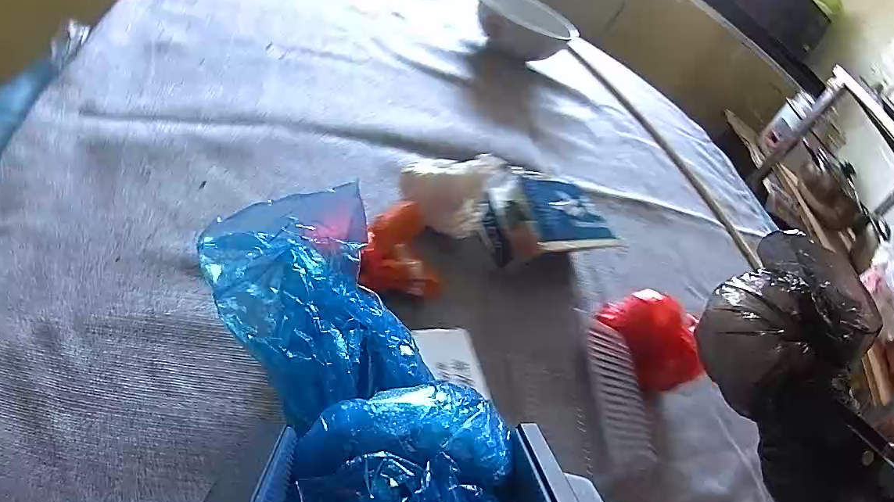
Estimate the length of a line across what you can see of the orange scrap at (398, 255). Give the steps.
Actual span ≈ 4.6 cm
Edge pixels: (398, 202), (398, 293)
Span in pixels = 293 - 202 = 91 px
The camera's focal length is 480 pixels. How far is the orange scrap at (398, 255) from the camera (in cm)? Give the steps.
Depth = focal length × actual span / span in pixels = 480 × 4.6 / 91 = 24.3 cm
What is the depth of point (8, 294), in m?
0.176
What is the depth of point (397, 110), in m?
0.337
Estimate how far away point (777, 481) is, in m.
0.125
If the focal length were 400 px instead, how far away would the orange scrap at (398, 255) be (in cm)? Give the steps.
Depth = focal length × actual span / span in pixels = 400 × 4.6 / 91 = 20.2 cm
